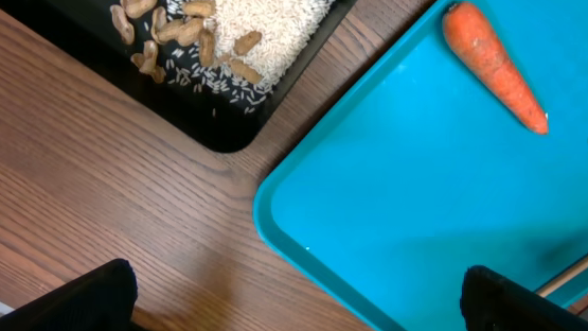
So how far away from us is the spot at <299, 317> in this picture in m? 0.36
Checking: how far is the spot at <527, 164> from my camera right now in m? 0.29
The spot at <357, 101> from the spot at <467, 98>, distance in m? 0.09
Could you estimate how far the spot at <439, 300> is from the camera in m? 0.35
If I'm looking through this camera, how far away is the spot at <257, 75> in m? 0.27
